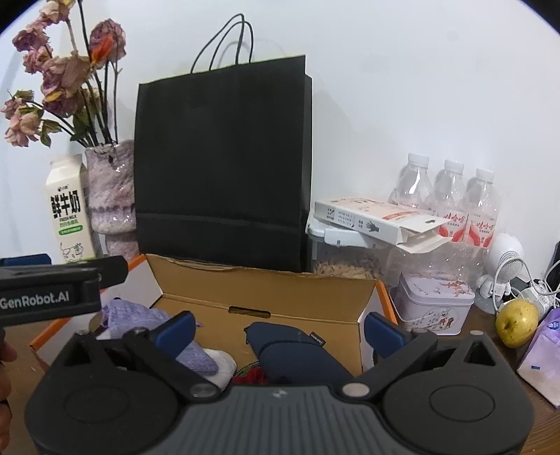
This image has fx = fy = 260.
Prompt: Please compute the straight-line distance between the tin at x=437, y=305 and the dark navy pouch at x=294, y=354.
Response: 20.6cm

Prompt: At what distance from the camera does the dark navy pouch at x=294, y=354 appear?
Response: 20.2cm

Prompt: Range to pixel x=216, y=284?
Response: 34.4cm

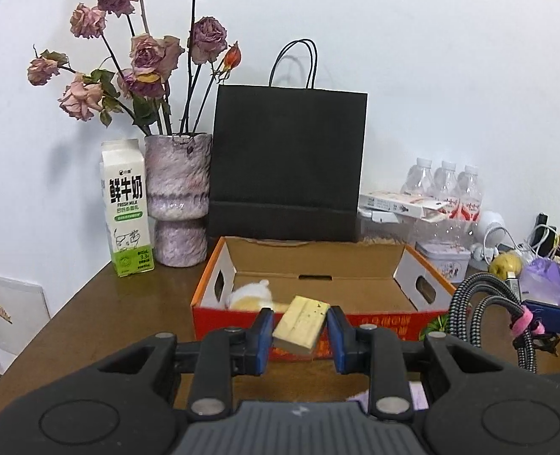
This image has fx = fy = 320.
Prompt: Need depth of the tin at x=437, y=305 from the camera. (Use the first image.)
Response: 28.3cm

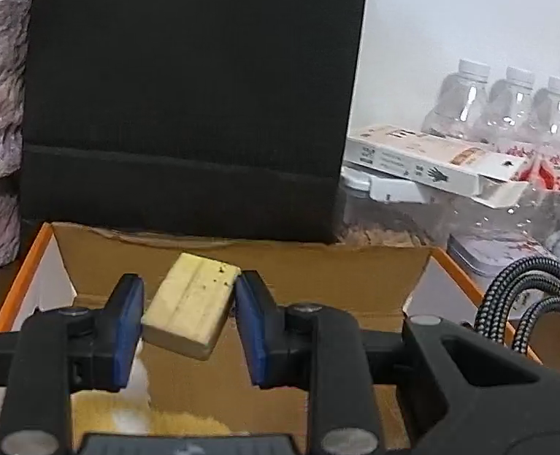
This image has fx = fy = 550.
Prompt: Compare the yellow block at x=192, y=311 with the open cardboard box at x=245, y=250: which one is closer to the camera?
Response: The yellow block

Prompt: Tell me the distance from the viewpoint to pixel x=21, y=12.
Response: 36.3cm

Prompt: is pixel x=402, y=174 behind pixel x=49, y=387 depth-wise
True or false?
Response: True

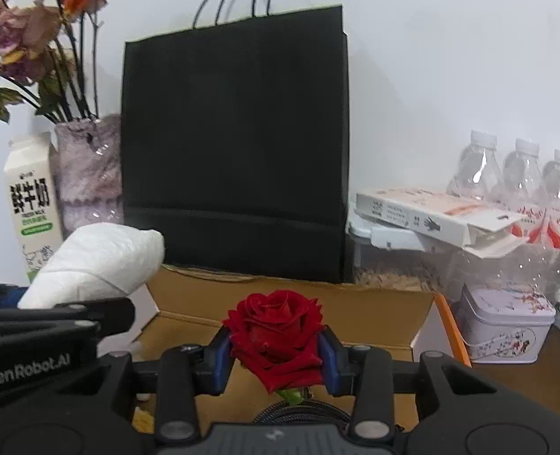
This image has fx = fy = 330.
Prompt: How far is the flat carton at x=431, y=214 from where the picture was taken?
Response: 26.4cm

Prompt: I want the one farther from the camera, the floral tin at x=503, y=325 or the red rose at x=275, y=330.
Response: The floral tin

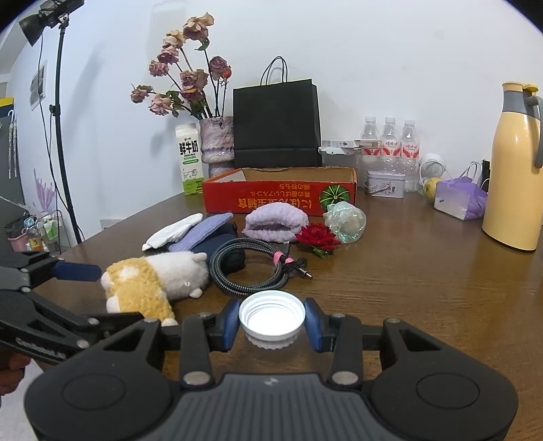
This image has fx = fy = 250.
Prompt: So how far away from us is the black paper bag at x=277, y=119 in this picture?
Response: 66.1cm

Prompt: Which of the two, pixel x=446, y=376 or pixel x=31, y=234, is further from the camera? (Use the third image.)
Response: Pixel x=31, y=234

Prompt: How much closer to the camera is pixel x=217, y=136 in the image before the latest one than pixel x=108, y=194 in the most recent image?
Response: 83.0cm

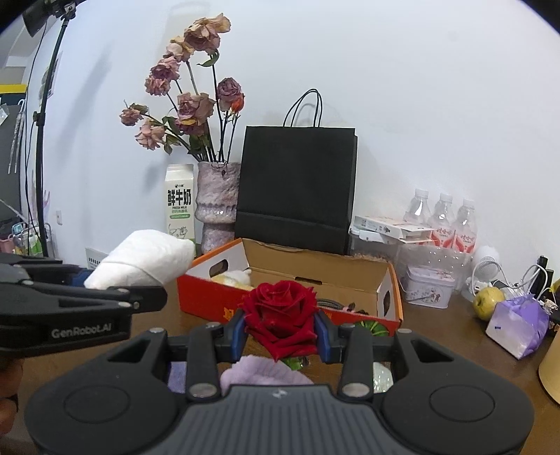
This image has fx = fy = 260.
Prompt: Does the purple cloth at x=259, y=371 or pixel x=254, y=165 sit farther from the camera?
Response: Pixel x=254, y=165

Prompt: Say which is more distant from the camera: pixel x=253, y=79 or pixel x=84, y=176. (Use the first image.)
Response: Pixel x=84, y=176

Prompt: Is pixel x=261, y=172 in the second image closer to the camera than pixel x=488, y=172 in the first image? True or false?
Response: False

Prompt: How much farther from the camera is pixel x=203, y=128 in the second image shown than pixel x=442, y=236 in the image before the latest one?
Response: 23.5cm

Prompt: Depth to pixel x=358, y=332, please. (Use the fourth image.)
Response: 31.7cm

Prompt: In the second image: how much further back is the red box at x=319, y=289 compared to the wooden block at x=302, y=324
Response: 37.0cm

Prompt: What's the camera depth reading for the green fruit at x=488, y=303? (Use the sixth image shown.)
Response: 37.6cm

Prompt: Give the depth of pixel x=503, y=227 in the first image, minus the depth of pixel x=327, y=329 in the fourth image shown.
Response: 21.5cm

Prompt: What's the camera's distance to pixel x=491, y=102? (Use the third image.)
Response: 55.2cm

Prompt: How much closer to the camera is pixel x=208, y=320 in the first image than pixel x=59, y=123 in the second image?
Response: 26.2cm

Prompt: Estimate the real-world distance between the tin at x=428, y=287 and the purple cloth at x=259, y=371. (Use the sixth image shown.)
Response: 39.5cm

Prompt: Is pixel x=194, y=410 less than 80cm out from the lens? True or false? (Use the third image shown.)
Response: True

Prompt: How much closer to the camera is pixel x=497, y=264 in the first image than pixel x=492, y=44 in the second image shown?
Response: 21.3cm

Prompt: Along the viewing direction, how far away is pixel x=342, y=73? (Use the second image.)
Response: 57.4cm

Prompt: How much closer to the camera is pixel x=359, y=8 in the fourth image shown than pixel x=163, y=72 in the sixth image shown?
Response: 6.9cm

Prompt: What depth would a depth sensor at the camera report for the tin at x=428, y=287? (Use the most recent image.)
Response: 45.8cm

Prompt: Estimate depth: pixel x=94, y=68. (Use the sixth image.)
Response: 79.6cm

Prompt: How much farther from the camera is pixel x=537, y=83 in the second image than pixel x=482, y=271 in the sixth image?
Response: 7.7cm

